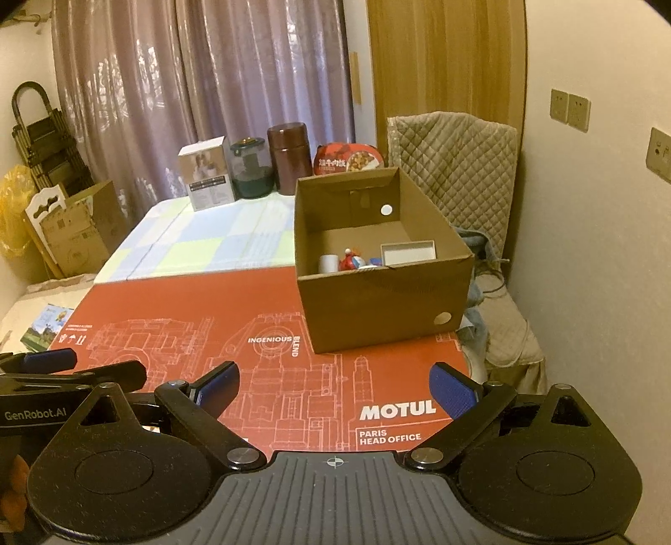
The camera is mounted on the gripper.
point (602, 348) observed depth: 58 cm
straight-line distance point (583, 210) to point (602, 348): 36 cm
distance from camera to point (583, 210): 61 cm
point (372, 63) to point (168, 127) dist: 137 cm
camera proximity point (319, 51) vs point (342, 295): point (342, 295)
further back: point (168, 127) or point (325, 363): point (168, 127)
